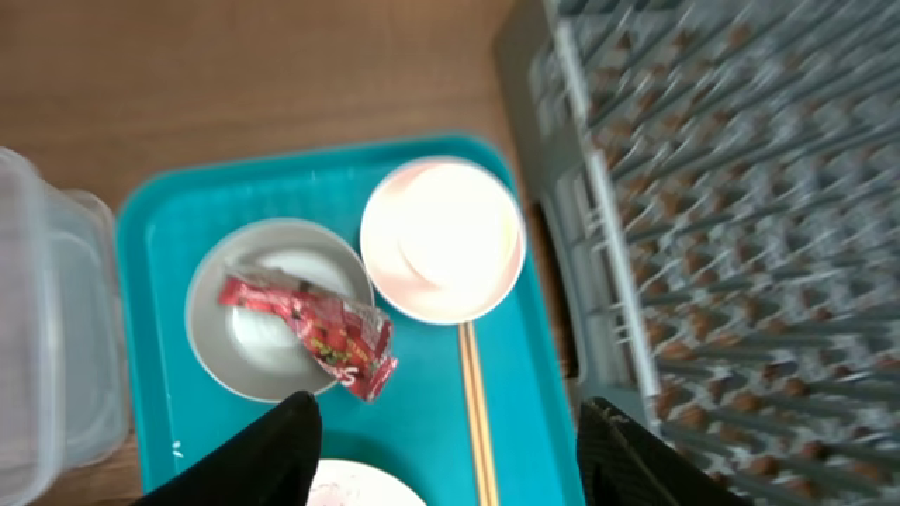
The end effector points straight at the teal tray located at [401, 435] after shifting 0.037 m left and 0.202 m down.
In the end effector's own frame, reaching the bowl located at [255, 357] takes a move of 0.143 m left, 0.142 m down and 0.195 m forward.
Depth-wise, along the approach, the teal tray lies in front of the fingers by 0.179 m.
